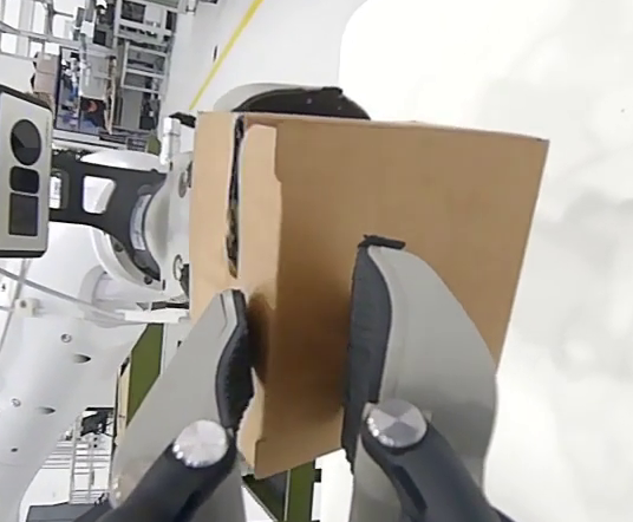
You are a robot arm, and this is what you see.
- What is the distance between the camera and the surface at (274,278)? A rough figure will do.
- 13 cm
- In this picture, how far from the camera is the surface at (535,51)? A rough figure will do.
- 38 cm
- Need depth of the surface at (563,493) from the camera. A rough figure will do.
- 33 cm
